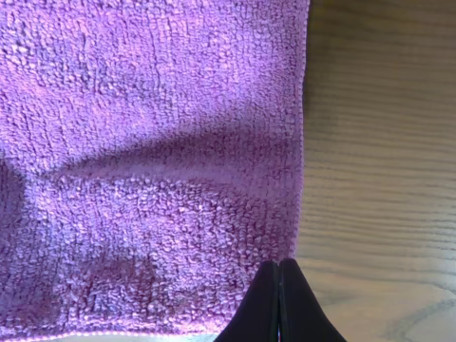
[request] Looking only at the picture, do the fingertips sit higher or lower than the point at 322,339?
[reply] Higher.
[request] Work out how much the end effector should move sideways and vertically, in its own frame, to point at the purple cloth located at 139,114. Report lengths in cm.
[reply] left by 6; up by 4
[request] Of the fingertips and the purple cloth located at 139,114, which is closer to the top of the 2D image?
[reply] The purple cloth located at 139,114.
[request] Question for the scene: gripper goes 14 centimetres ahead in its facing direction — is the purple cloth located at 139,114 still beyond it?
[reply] No.
